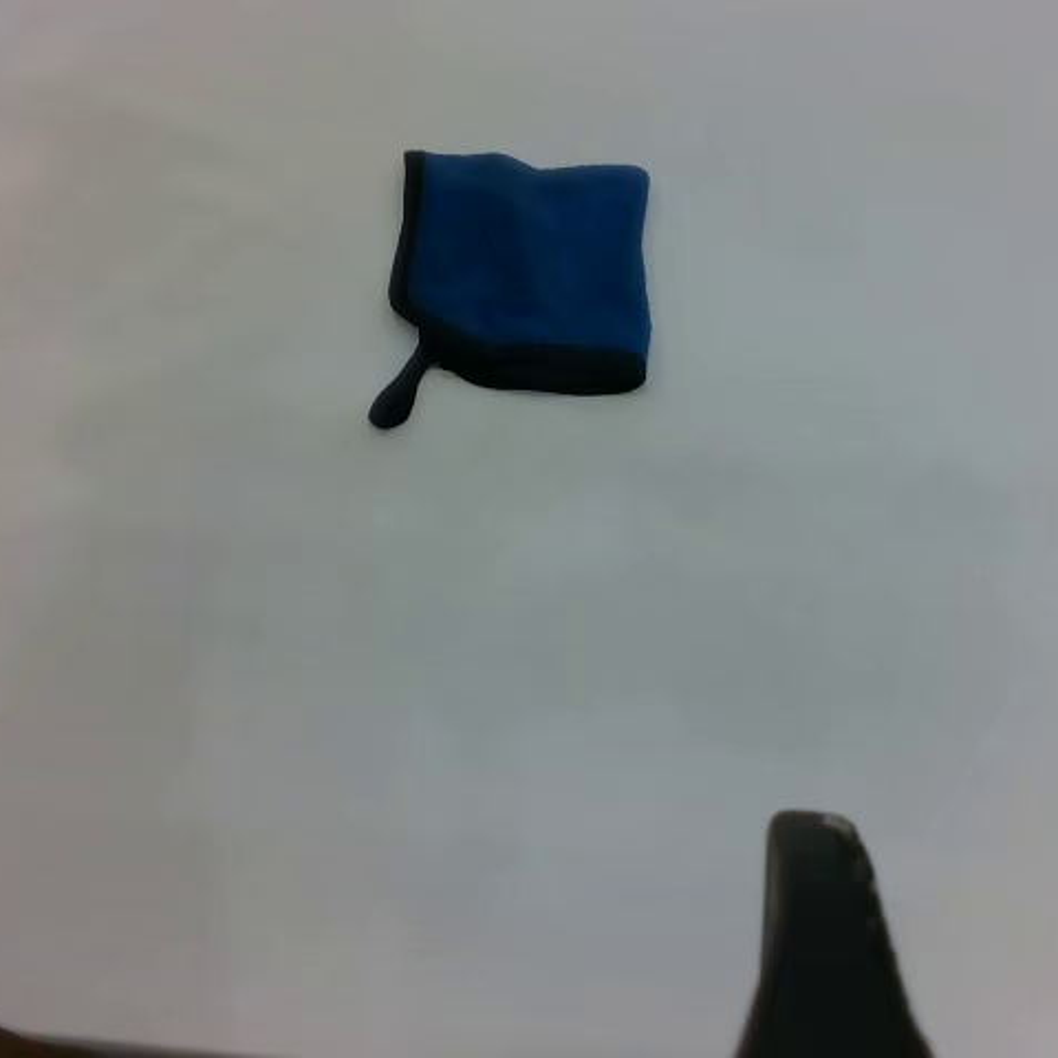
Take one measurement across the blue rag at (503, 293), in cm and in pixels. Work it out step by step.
True size ≈ 11.2 cm
Opposite edges: (388, 290), (645, 298)
Size in the image = √((645 - 388)² + (298 - 290)²) = 257 px
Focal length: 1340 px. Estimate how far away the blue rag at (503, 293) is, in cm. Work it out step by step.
Depth = focal length × true size / size in the image = 1340 × 11.2 / 257 = 58.4 cm
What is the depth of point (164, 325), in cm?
58.2
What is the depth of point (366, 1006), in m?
0.450
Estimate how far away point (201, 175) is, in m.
0.622
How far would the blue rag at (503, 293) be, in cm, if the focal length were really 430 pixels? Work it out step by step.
Depth = focal length × true size / size in the image = 430 × 11.2 / 257 = 18.7 cm
